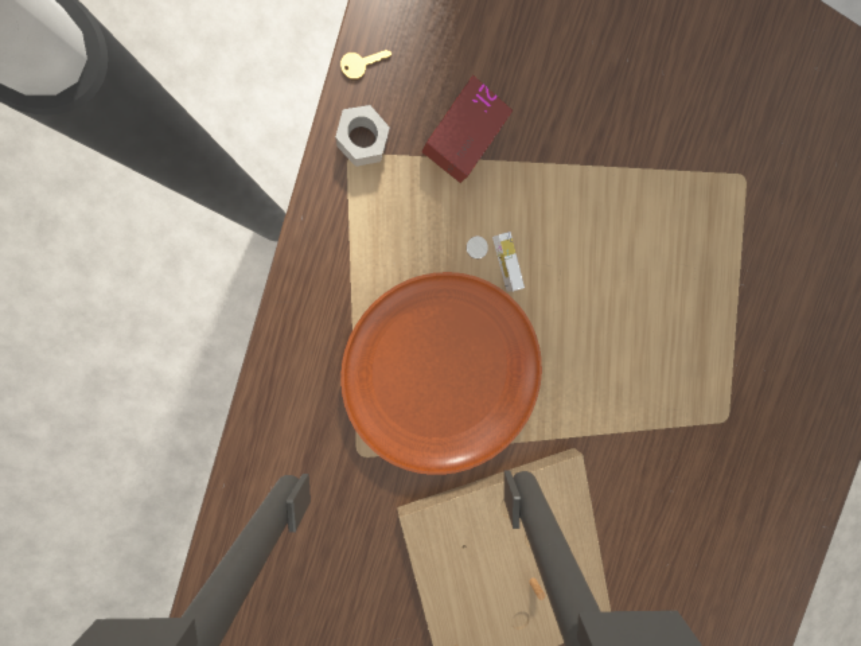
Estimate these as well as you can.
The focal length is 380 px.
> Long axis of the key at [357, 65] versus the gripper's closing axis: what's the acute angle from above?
13 degrees
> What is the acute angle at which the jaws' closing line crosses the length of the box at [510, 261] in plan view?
74 degrees
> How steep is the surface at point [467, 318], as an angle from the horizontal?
0 degrees
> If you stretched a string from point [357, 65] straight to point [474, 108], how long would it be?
104 millimetres
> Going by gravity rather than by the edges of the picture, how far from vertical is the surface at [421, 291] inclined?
58 degrees
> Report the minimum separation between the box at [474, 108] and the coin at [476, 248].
49 millimetres
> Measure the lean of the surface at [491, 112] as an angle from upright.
90 degrees
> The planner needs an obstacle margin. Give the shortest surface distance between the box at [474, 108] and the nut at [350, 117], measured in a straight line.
32 millimetres
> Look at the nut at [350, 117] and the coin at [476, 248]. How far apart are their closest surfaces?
104 millimetres
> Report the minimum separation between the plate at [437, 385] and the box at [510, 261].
8 millimetres
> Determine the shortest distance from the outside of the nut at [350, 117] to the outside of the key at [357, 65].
30 millimetres
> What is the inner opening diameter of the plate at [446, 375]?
179 millimetres
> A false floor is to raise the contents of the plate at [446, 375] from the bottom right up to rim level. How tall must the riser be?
19 millimetres
